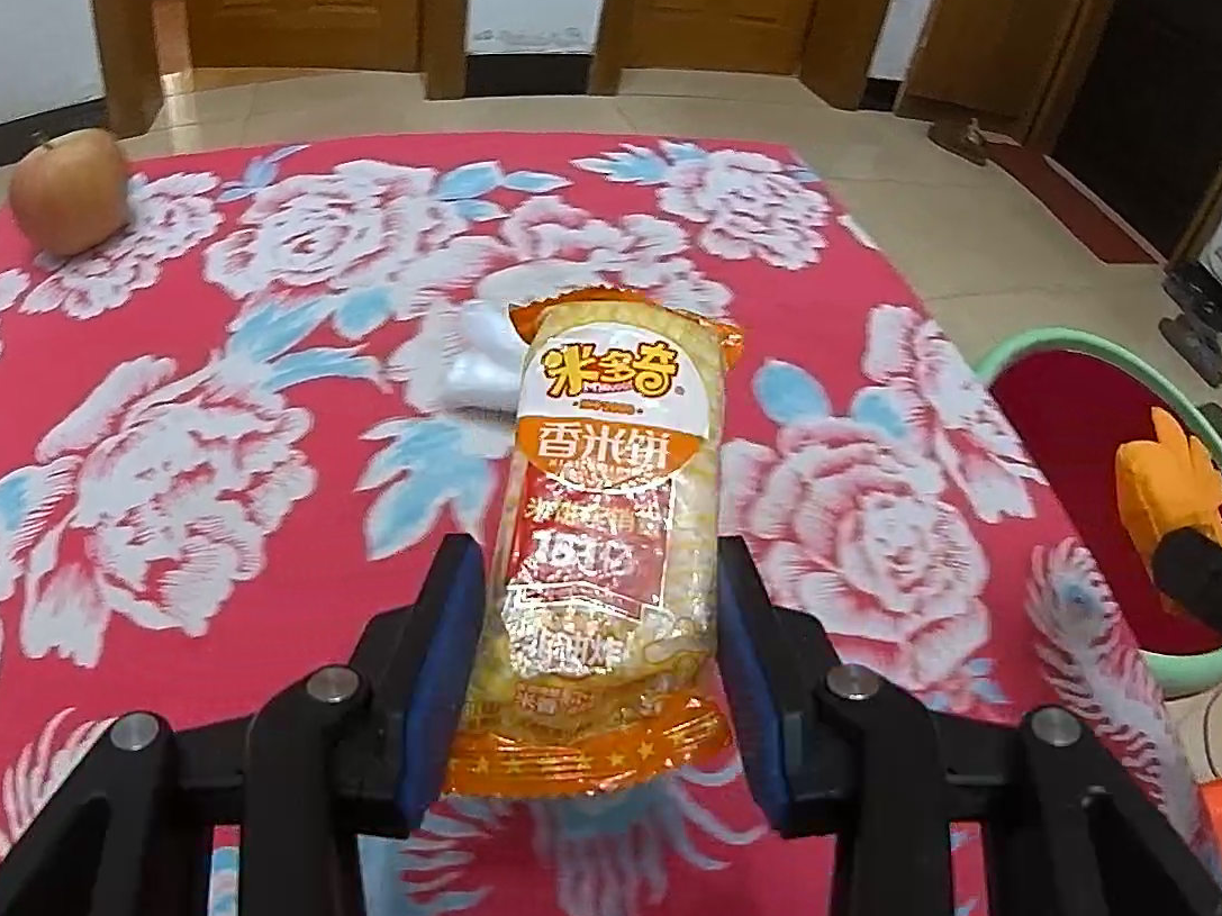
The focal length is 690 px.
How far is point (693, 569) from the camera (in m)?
0.108
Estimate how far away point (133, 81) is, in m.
1.367
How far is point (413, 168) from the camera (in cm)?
37.5
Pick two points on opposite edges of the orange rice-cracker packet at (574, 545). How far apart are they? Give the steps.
True size ~ 3.6 cm
Edge pixels: (498, 535), (715, 565)
Size in pixels = sqrt((715 - 498)**2 + (565 - 535)**2) = 219 px
